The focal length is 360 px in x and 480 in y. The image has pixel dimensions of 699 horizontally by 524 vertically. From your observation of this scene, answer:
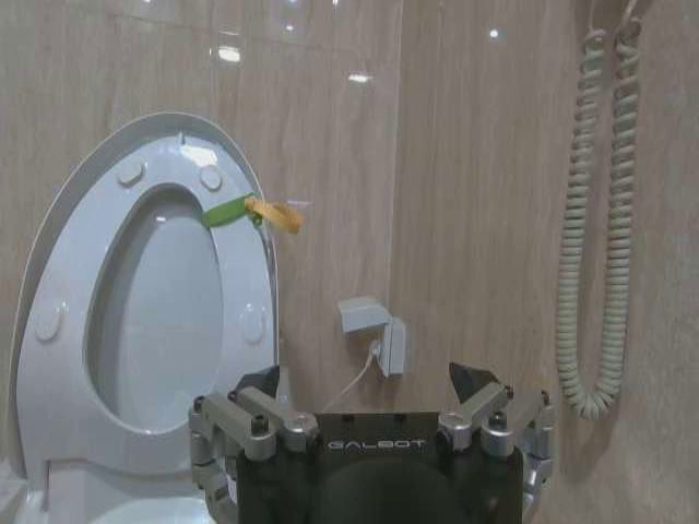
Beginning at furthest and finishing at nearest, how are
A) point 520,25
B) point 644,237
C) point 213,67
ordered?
point 213,67, point 520,25, point 644,237

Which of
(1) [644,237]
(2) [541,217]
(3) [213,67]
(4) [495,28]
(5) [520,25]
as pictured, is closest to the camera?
(1) [644,237]

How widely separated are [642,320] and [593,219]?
0.249ft

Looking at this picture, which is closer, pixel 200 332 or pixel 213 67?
pixel 200 332

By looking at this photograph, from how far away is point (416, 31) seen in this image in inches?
33.40

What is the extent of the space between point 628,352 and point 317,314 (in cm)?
72.3

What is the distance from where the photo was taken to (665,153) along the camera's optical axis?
0.282 m

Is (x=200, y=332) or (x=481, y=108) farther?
(x=200, y=332)

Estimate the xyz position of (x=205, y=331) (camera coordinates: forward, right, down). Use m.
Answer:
(0.625, -0.261, 0.088)

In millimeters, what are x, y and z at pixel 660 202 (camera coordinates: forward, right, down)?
(284, 253, -38)

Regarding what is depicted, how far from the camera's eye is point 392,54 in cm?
95.6

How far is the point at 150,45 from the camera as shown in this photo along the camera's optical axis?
2.742 ft

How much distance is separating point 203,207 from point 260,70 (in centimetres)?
41.6

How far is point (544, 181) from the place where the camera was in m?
0.415

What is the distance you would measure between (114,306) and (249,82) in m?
0.524

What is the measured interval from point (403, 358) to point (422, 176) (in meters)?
0.327

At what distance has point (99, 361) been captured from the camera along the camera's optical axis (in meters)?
0.554

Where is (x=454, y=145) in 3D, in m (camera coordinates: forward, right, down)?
(0.641, 0.187, -0.164)

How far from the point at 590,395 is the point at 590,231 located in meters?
0.113

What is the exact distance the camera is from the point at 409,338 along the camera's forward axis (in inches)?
32.58

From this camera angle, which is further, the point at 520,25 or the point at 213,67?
the point at 213,67

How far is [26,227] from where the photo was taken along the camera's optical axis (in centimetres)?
78.9

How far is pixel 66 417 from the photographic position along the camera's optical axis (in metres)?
0.511
